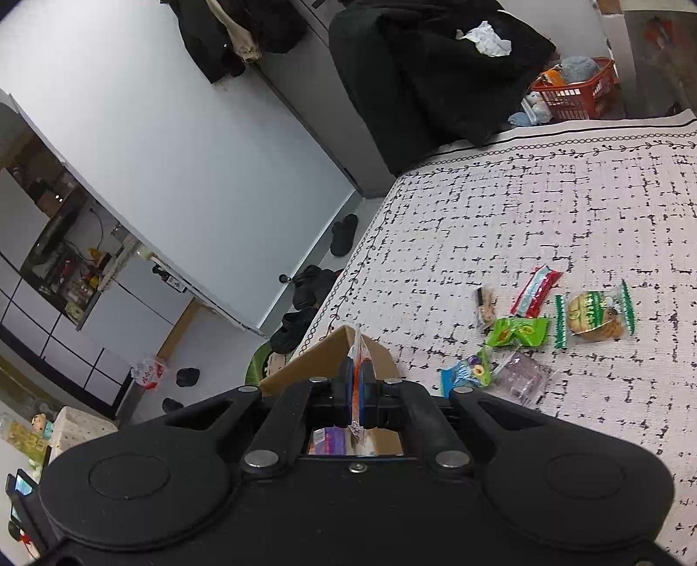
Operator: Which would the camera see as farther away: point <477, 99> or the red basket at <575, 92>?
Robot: Probably point <477, 99>.
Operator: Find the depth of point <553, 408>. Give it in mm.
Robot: 233 mm, roughly.
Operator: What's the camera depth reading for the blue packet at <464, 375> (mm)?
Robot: I'd estimate 297 mm.
